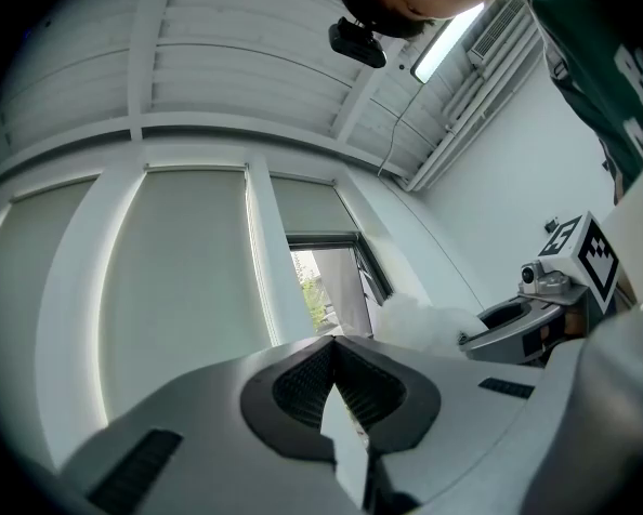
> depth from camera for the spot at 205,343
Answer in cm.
About 50.9 cm.
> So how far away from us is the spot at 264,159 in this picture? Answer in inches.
39.7 in from the camera.
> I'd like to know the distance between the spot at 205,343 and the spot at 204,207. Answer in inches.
29.0 in
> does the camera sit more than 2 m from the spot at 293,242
no
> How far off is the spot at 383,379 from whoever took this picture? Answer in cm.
Roughly 6.1 cm.
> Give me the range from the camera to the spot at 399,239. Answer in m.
Looks like 1.078 m.
